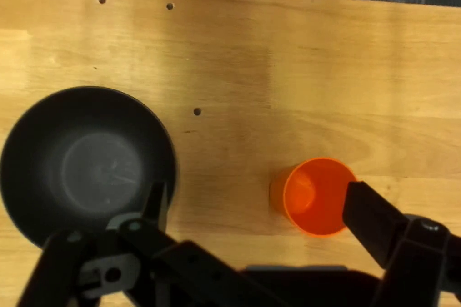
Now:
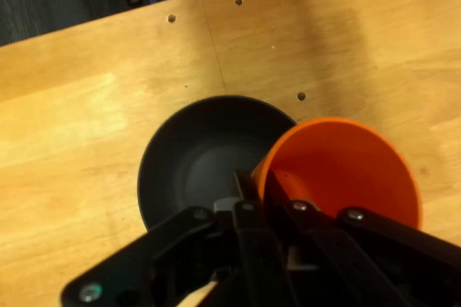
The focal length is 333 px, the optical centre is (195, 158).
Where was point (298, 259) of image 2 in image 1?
on the gripper
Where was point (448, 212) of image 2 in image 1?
[286, 250]
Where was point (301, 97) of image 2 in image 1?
[197, 113]
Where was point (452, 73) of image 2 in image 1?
[330, 133]
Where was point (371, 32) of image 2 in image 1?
[276, 75]
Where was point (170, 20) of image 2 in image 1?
[100, 1]
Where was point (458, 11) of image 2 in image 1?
[352, 81]
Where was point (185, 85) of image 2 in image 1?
[94, 66]
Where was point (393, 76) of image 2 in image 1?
[281, 119]
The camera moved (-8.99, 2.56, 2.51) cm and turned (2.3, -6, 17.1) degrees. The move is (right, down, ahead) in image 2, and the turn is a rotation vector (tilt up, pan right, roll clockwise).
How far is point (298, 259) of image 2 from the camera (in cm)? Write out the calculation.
Same point in image 1: it moves with the camera, so can't triangulate
Depth by eye: about 11.2 cm
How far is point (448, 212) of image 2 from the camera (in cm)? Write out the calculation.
Same point in image 1: (286, 250)
Lens distortion: small
With the camera's turn undone = (286, 250) rotated by (-2.3, 6, -17.1) degrees = (352, 230)
Parallax in x = 352 - 448 = -96 px
Pixels from centre = 352 - 195 = 157 px
Depth = (focal length * move right - pixels from centre * move ahead) / parallax = (333 * (-8.99) - 157 * 2.51) / (-96) = (-2993.67 - 394.07) / (-96) = -3387.74 / (-96) = 35.3 cm
